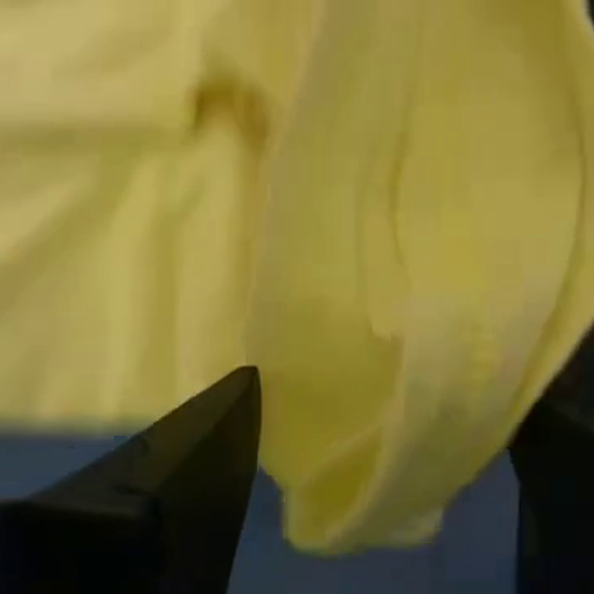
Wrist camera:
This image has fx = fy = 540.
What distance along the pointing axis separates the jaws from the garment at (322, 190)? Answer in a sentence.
The remaining forward travel before the fingers are even with the garment at (322, 190) is 2.7 centimetres.
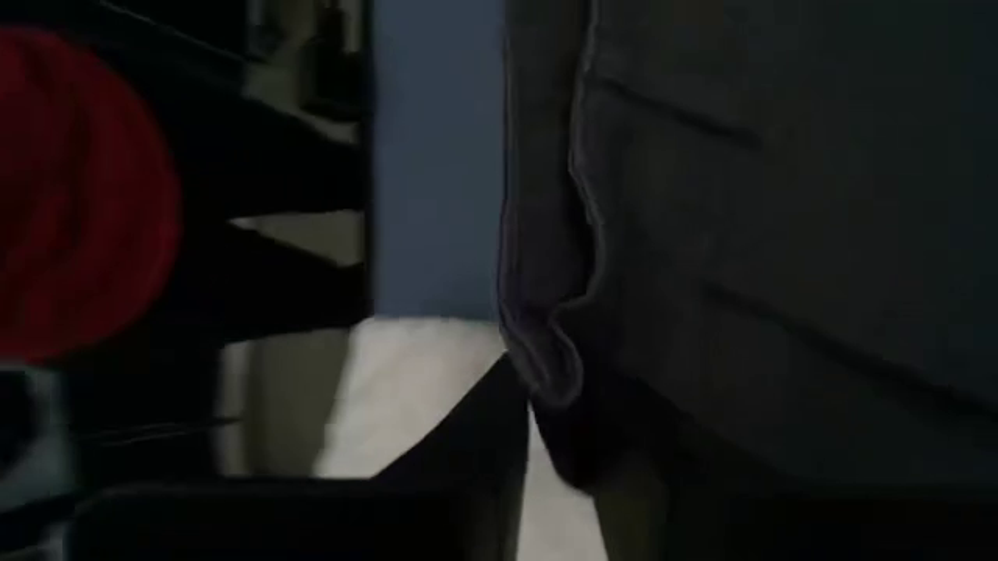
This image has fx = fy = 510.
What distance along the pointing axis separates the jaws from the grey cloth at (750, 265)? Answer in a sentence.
The remaining forward travel before the fingers are even with the grey cloth at (750, 265) is 7.9 centimetres.
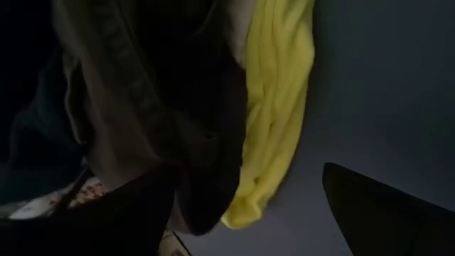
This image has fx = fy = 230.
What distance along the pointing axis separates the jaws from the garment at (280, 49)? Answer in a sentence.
The remaining forward travel before the fingers are even with the garment at (280, 49) is 4.8 centimetres.
